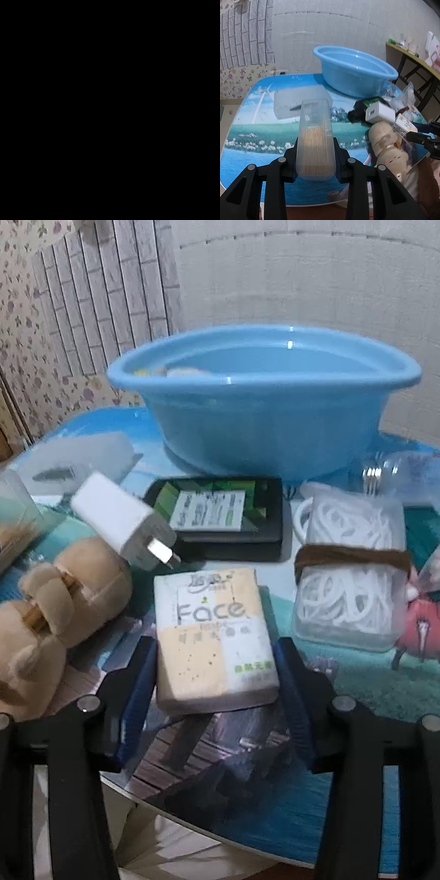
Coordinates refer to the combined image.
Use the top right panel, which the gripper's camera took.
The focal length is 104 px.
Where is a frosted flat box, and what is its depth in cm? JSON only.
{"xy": [298, 101], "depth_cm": 18.8}
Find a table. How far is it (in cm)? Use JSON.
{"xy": [247, 135], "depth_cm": 16.1}
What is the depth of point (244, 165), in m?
0.120
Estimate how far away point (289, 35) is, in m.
0.563
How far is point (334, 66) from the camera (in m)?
0.201
